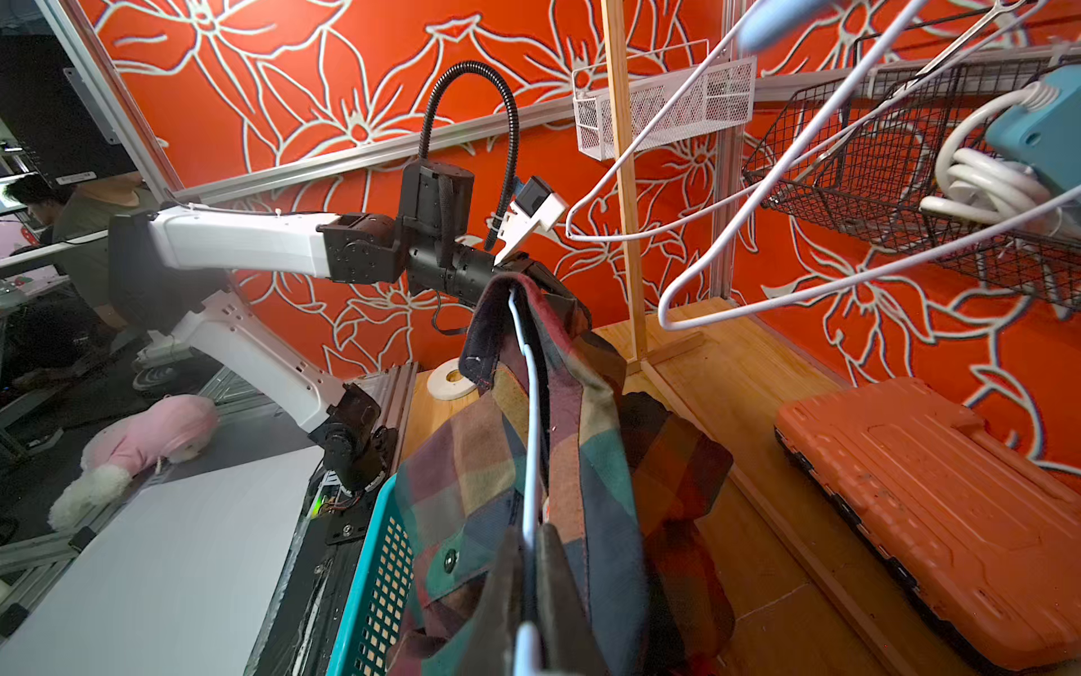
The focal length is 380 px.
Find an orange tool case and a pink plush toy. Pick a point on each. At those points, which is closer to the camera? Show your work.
Orange tool case: at (970, 522), depth ≈ 34.9 cm
Pink plush toy: at (170, 430), depth ≈ 70.2 cm
Depths: 34.9 < 70.2
Closer: orange tool case
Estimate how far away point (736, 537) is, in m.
0.43
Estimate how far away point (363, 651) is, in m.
0.33
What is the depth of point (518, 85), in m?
0.67
